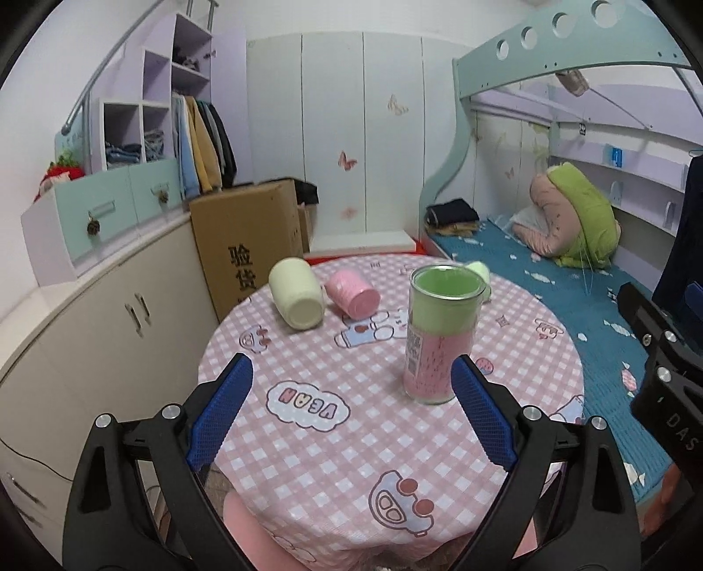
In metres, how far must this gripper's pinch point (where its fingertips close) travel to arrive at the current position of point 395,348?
0.23

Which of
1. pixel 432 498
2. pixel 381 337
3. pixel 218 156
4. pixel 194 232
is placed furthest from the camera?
pixel 218 156

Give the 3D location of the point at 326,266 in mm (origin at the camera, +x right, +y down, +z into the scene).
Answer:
(-56, -37, 598)

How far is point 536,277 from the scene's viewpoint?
3.546 feet

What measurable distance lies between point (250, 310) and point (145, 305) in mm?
593

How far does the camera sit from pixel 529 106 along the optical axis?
1.38 meters

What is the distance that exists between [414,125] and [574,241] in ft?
4.00

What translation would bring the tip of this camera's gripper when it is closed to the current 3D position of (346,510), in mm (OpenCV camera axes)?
(-4, 151, 33)

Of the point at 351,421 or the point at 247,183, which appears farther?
the point at 247,183

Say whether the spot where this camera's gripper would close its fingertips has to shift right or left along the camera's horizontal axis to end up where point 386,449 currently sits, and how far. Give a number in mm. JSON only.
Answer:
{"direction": "right", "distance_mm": 33}

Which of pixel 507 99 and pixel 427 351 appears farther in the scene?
pixel 507 99

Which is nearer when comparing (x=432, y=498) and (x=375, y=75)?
(x=432, y=498)

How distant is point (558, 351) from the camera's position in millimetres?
296

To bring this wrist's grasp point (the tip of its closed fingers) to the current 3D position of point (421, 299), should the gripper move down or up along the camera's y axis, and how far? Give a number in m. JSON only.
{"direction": "up", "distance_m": 0.021}

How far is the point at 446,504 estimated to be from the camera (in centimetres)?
15.8

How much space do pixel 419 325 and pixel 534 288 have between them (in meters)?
1.06

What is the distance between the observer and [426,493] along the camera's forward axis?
0.560 ft

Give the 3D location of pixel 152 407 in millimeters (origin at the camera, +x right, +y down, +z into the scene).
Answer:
(-692, 430, 673)

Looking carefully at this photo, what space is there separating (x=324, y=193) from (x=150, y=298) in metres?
1.27

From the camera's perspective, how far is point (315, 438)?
233mm

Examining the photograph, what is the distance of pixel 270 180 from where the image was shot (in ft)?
5.18

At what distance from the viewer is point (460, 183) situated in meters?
1.71

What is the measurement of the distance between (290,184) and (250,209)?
27.2cm

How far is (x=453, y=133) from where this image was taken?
155.2cm

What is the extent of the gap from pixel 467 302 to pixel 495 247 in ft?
4.75

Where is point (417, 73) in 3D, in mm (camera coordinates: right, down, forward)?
(434, -1386, 1352)

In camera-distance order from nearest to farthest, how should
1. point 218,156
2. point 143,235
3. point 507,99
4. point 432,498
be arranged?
1. point 432,498
2. point 143,235
3. point 218,156
4. point 507,99
